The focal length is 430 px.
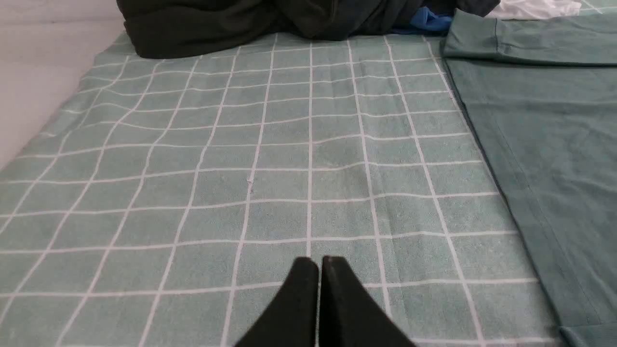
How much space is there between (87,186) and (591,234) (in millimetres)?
376

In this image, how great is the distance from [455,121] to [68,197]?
0.34 m

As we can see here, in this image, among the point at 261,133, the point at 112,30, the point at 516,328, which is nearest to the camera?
the point at 516,328

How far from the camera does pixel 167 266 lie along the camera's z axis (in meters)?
0.29

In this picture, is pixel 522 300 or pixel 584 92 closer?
pixel 522 300

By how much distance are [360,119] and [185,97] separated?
196mm

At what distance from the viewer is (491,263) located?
271 millimetres

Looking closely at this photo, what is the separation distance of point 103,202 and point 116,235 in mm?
43

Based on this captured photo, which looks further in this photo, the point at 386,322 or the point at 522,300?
the point at 522,300

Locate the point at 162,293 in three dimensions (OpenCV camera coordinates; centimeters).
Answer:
(-9.2, 7.1, 27.3)

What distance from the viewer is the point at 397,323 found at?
244 mm

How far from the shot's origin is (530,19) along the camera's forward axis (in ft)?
1.88

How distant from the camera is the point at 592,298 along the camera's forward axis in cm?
24.7

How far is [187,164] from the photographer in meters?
0.38

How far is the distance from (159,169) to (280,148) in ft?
0.34

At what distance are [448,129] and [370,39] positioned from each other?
0.22m

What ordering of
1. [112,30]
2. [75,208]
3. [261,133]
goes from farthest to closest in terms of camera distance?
[112,30] > [261,133] > [75,208]

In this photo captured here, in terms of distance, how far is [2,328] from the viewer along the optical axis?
26.0cm

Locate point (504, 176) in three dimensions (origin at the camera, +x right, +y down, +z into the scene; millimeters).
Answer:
(148, -2, 334)

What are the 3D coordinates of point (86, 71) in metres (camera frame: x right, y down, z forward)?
(-0.276, -0.133, 0.539)

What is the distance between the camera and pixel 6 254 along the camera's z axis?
12.16 inches

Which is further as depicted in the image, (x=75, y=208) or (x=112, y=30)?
(x=112, y=30)

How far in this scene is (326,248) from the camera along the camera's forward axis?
0.29m
